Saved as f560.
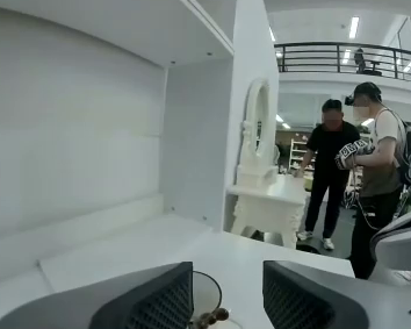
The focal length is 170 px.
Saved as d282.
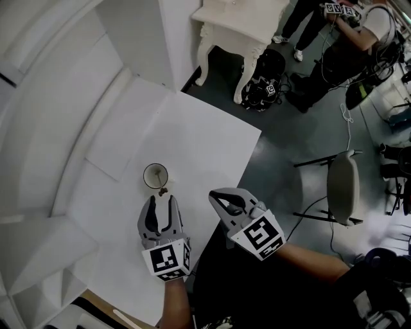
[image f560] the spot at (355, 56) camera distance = 2784 mm.
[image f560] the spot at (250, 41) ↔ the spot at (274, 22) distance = 4205 mm.
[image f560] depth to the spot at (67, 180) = 350 mm.
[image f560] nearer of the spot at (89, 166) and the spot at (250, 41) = The spot at (89, 166).
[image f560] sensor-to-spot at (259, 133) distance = 1553 mm.
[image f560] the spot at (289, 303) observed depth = 56 mm.
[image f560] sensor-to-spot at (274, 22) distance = 3761 mm.
